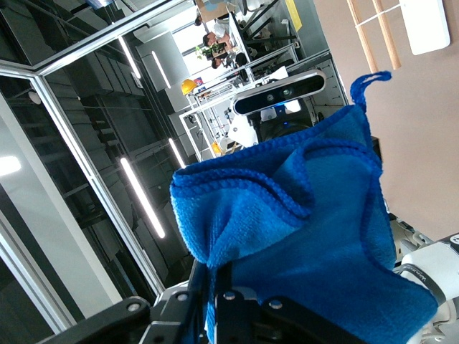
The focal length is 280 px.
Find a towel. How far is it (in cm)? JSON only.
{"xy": [289, 208], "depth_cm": 13.1}
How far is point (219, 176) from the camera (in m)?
0.13
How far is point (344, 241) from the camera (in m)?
0.15
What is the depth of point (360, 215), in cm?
15.2
